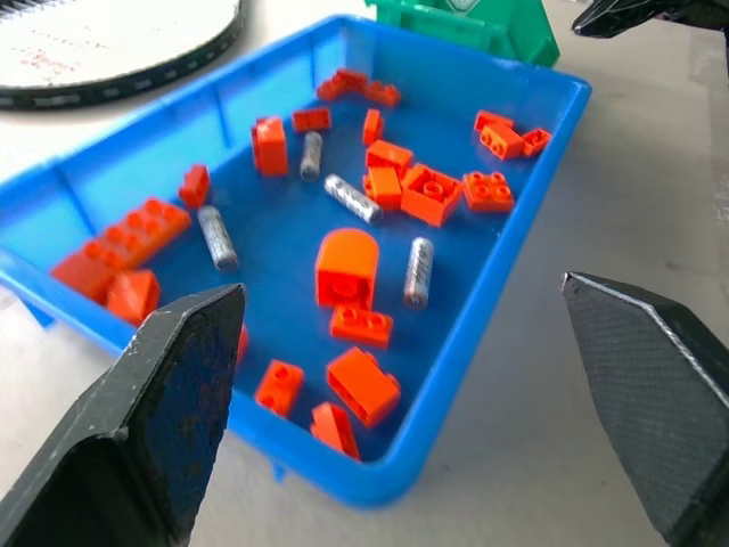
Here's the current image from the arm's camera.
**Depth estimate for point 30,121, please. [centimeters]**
Roughly 35.7cm.

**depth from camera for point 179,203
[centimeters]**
Roughly 28.5cm.

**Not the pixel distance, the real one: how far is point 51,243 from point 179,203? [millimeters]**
Roughly 77mm.

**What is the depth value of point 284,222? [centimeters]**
Roughly 28.5cm.

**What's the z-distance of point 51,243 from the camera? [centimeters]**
Roughly 22.9cm.

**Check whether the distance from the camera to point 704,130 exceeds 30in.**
No.

